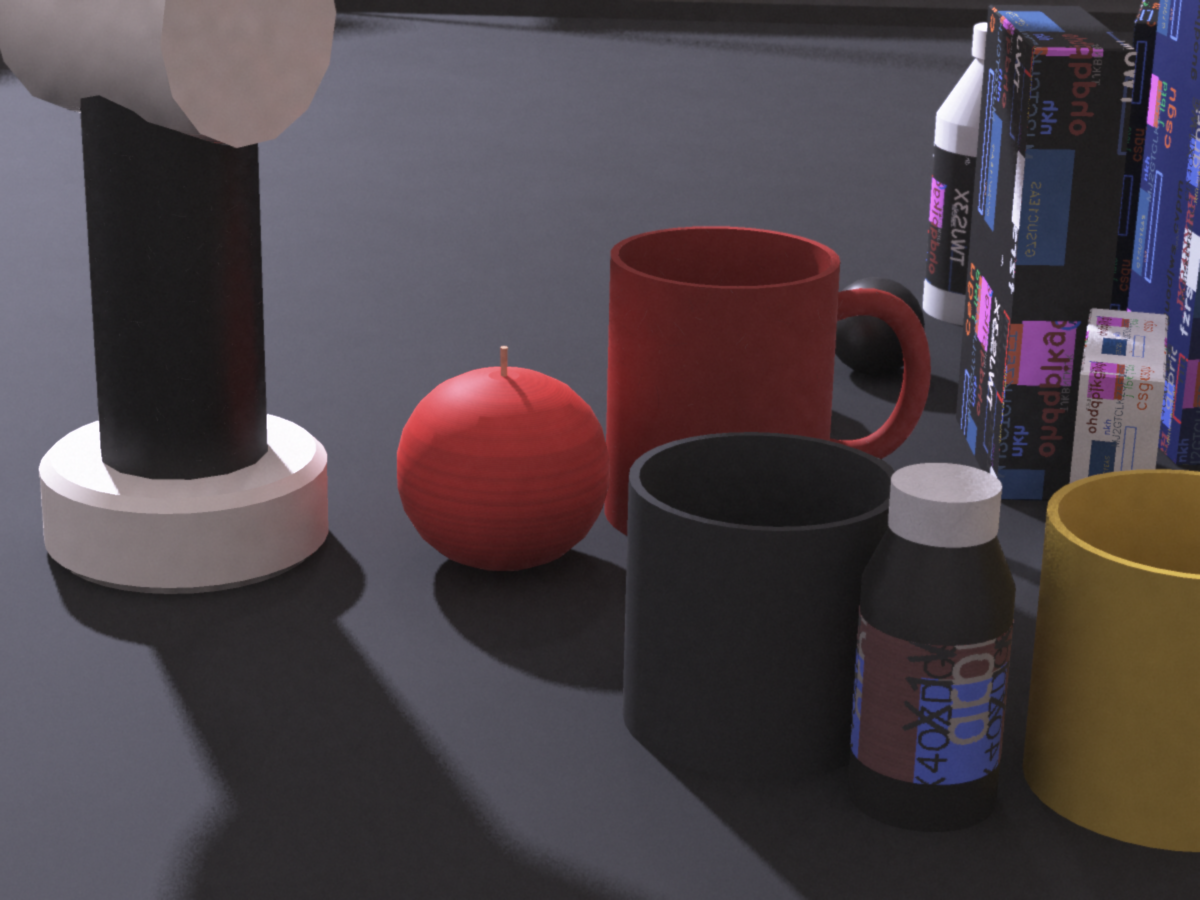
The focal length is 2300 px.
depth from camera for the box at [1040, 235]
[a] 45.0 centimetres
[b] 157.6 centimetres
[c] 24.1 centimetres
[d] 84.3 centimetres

[d] 84.3 centimetres

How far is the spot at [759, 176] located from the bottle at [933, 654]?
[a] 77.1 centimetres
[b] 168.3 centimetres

[a] 77.1 centimetres

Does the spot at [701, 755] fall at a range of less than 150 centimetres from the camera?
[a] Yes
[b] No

[a] Yes

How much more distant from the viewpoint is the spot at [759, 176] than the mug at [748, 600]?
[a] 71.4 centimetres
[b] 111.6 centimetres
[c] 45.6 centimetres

[a] 71.4 centimetres

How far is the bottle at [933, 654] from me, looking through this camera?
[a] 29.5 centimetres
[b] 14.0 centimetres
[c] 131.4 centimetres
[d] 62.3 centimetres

[d] 62.3 centimetres

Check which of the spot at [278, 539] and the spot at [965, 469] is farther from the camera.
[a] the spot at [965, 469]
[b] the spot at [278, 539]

[b] the spot at [278, 539]

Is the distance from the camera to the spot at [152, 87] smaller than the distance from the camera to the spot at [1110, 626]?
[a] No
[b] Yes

[a] No

